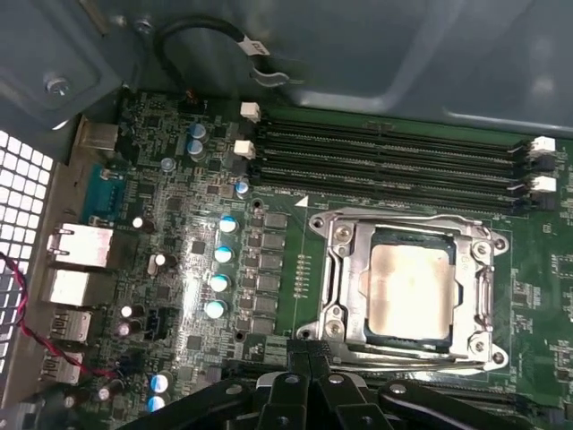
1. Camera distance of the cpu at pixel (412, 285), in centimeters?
around 17.2 centimeters
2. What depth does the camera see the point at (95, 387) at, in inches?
around 6.4 inches
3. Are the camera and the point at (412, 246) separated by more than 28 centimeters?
no
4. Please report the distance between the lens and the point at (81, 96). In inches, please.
around 5.3 inches
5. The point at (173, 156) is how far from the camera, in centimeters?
around 19.2 centimeters
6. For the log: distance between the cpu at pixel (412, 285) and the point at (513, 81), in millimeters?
around 103 millimeters
